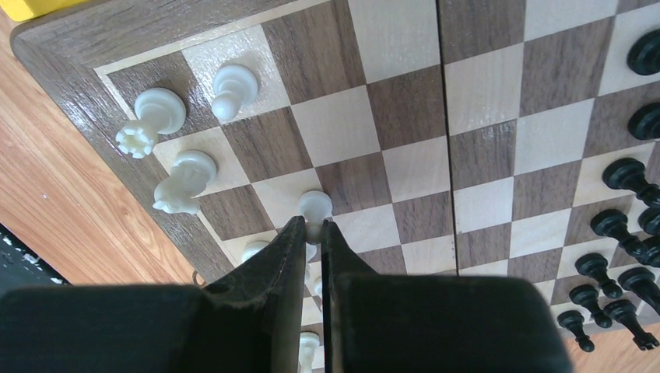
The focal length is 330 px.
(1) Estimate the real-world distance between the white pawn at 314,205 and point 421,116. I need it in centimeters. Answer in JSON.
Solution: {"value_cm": 6.2}
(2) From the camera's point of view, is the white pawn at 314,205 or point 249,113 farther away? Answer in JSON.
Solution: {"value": "white pawn at 314,205"}
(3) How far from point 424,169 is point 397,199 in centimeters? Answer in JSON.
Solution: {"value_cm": 2.0}
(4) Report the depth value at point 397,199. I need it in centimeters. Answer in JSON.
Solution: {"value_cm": 16.0}
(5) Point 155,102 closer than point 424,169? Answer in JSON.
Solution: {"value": true}
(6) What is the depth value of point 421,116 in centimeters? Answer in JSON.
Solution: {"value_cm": 13.3}
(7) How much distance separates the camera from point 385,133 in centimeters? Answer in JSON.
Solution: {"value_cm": 13.8}
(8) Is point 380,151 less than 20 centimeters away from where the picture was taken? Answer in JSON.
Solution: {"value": true}
